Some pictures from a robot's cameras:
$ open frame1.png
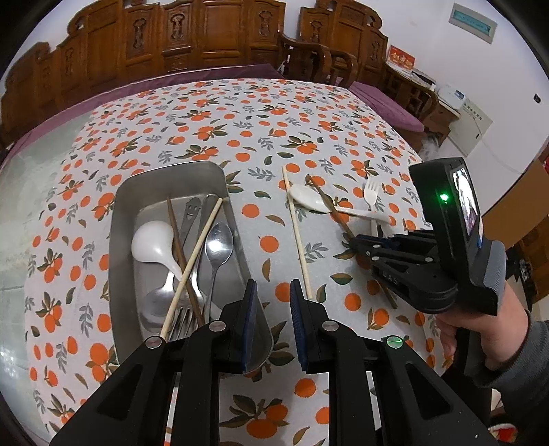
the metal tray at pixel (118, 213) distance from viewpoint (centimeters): 17.5
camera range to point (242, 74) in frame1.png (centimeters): 80.0
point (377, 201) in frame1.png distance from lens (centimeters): 30.3
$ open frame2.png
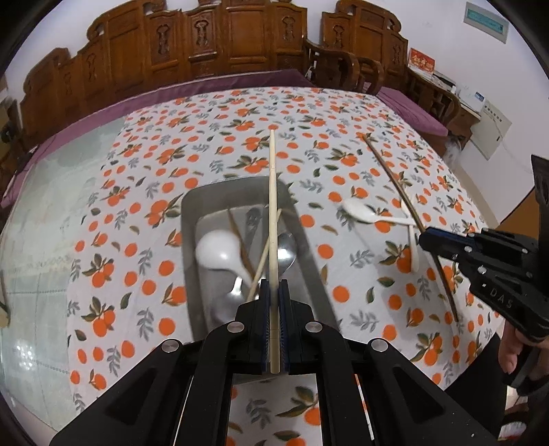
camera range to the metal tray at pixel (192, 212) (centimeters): 24.4
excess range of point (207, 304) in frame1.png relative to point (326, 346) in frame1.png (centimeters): 11.5
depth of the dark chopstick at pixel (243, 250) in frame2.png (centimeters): 24.0
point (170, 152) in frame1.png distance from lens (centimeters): 29.2
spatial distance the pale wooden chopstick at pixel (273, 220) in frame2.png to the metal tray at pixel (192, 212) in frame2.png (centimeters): 14.0
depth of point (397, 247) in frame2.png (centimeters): 26.8
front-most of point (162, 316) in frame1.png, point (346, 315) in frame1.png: point (162, 316) in frame1.png
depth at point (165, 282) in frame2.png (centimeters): 22.2
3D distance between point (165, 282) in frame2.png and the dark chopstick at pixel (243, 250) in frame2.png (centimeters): 10.3
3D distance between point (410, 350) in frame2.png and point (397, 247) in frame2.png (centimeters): 14.7
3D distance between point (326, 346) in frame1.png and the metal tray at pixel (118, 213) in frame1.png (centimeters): 21.9
